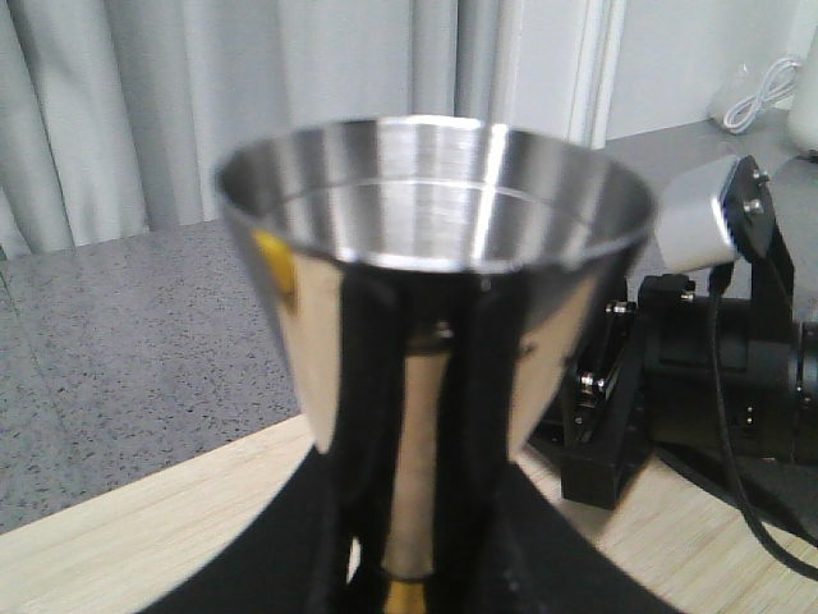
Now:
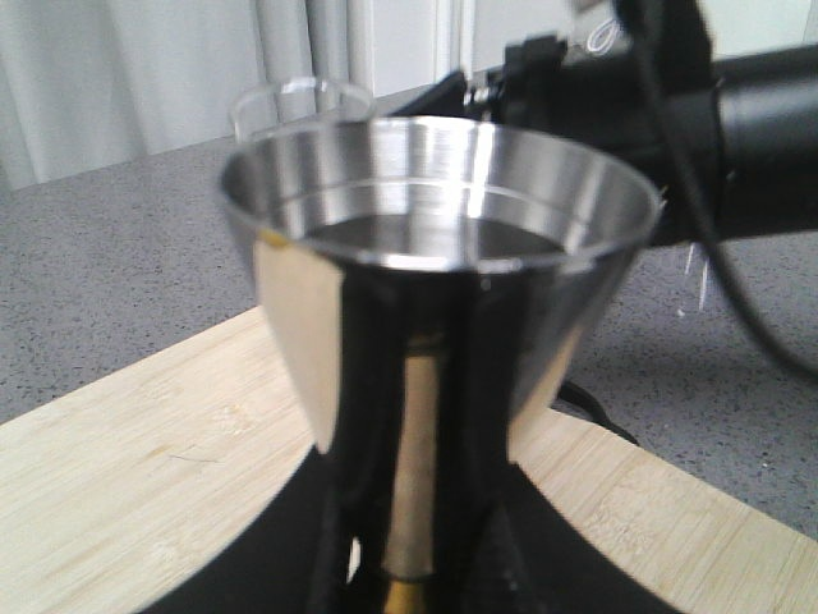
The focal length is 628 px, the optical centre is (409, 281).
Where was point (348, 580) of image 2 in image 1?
on the gripper
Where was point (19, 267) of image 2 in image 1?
[196, 301]
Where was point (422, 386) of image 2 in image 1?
moved
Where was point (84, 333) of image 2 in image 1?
[259, 371]
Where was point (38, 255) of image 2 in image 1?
[212, 290]
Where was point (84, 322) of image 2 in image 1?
[258, 360]
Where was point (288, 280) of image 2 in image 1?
moved
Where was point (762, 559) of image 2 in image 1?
out of view
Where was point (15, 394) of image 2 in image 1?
[203, 424]
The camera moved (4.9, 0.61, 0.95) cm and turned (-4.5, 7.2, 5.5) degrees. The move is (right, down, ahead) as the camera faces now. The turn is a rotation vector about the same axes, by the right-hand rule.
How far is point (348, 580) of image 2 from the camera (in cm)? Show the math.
Match in image 1: it moves with the camera, so can't triangulate
Depth by eye ≈ 6.6 cm
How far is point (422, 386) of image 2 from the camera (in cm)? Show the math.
Match in image 1: it moved, so can't triangulate
Depth by eye ≈ 6.4 cm
